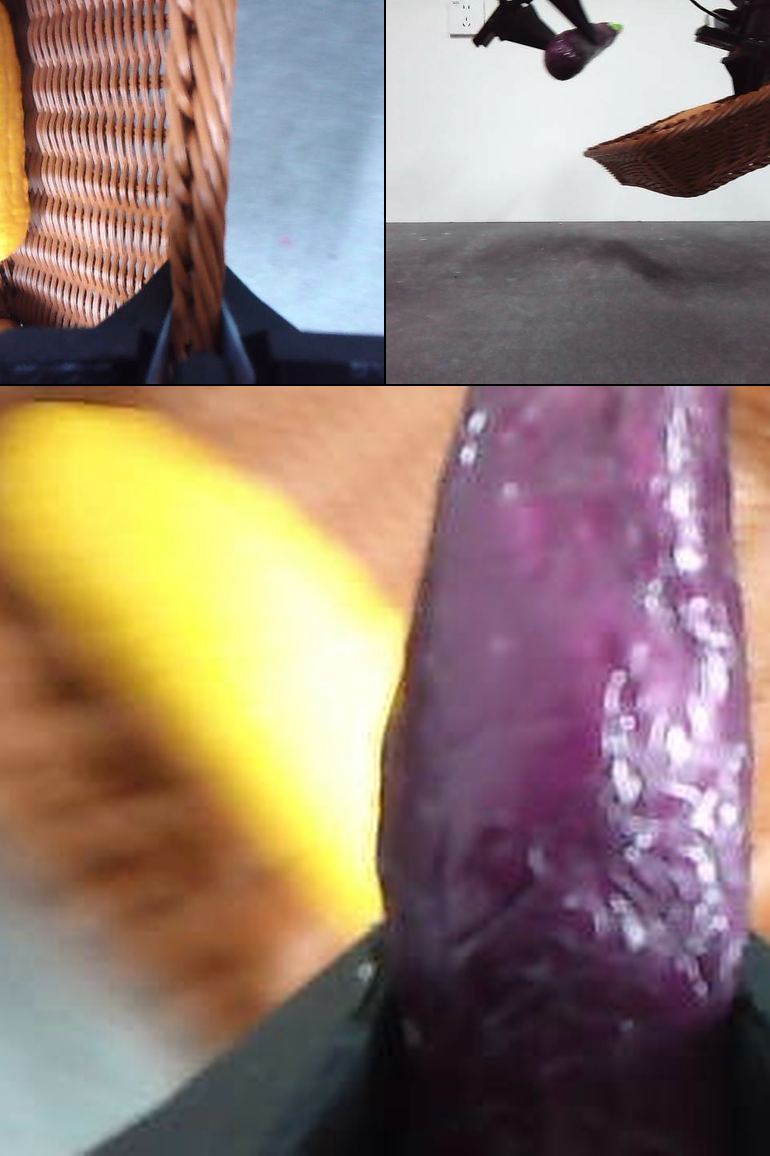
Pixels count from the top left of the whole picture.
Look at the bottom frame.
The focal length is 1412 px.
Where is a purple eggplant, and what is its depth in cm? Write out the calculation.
Pixel: (581, 780)
Edges: (400, 690), (747, 681)
Apparent size = sqrt((747 - 400)**2 + (690 - 681)**2) = 347 px
Physical size ~ 2.4 cm
Distance from the camera = focal length * physical size / apparent size = 1412 * 2.4 / 347 = 9.8 cm
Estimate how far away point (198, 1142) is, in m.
0.076
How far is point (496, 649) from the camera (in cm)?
9.7
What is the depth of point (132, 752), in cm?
30.0
